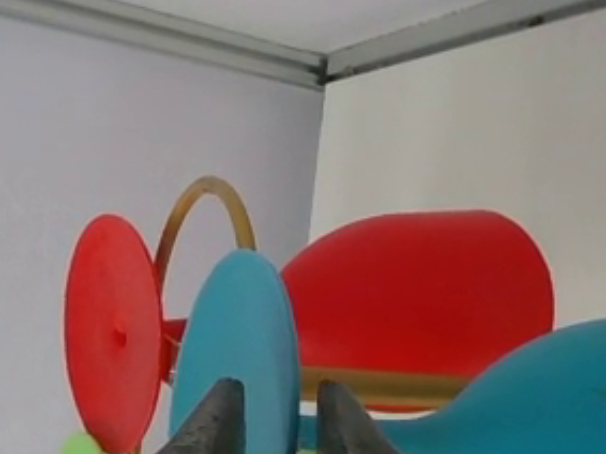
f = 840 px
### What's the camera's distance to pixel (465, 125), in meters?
0.643

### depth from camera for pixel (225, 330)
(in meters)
0.176

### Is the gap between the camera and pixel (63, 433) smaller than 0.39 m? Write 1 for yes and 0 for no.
0

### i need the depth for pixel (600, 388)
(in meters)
0.188

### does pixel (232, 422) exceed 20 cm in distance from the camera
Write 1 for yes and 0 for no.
0

